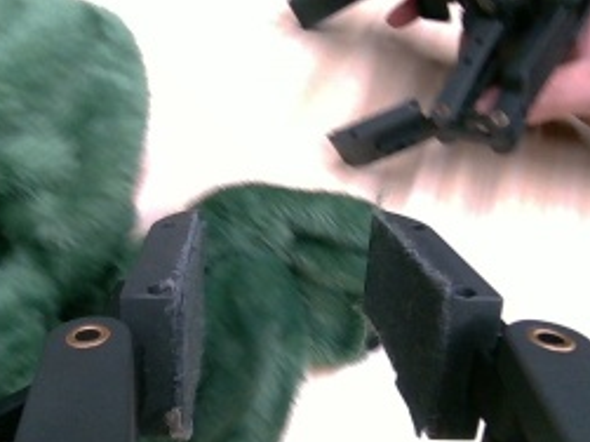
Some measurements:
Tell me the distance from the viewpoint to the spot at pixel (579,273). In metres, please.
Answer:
0.259 m
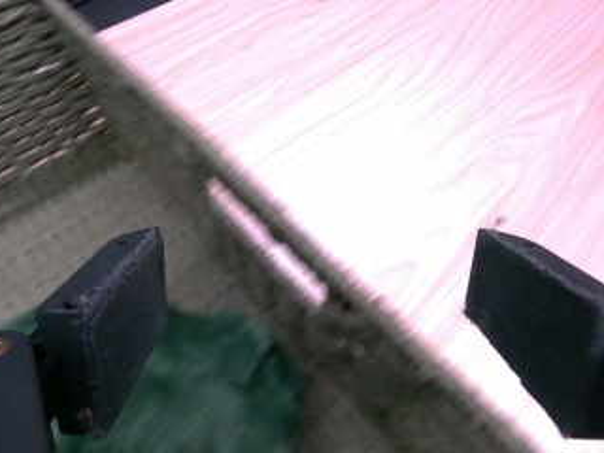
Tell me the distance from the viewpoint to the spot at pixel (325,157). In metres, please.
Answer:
0.323 m
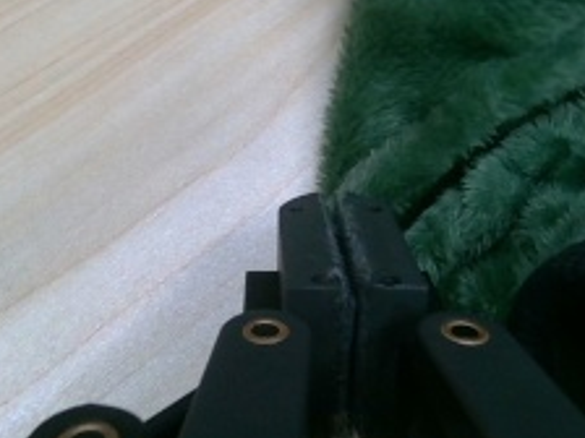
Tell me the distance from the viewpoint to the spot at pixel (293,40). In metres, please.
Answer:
0.144 m
